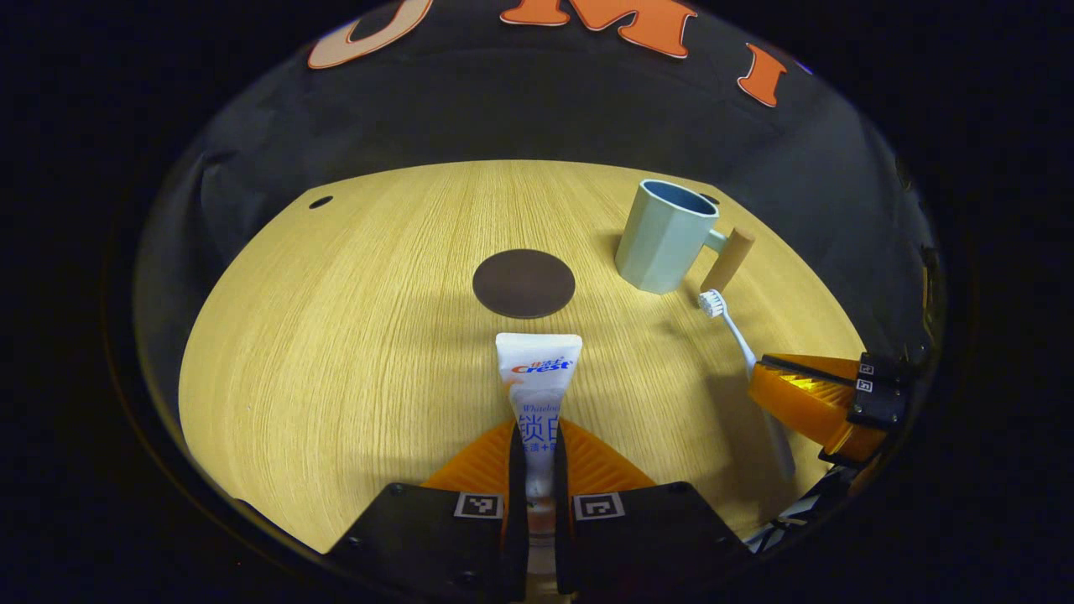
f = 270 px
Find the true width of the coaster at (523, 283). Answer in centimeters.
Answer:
~9 cm
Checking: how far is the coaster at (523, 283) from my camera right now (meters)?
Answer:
~0.23 m
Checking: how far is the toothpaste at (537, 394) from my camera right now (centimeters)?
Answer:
~13 cm
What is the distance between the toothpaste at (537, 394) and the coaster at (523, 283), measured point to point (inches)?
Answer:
~5 in
